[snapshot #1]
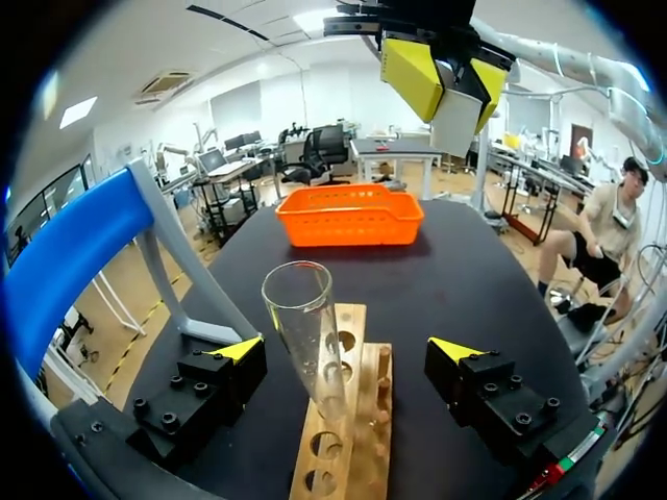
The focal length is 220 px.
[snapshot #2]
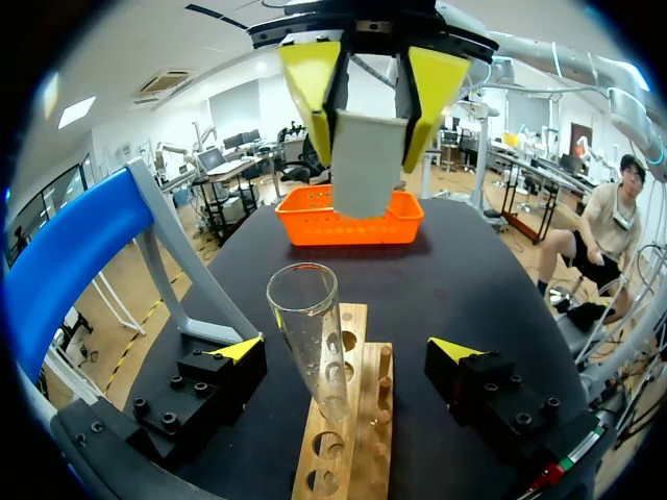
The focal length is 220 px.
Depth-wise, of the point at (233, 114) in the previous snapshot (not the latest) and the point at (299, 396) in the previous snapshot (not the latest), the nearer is the point at (299, 396) in the previous snapshot (not the latest).
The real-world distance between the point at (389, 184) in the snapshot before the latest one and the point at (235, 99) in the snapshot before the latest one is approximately 5.04 metres.
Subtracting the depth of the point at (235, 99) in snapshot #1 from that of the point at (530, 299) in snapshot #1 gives -3.77 metres.
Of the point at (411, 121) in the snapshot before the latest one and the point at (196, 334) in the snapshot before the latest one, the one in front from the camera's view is the point at (196, 334) in the snapshot before the latest one.
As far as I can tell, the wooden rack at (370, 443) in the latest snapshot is 0.15 metres from the camera.
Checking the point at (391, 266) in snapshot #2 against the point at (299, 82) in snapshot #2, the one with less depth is the point at (299, 82) in snapshot #2.
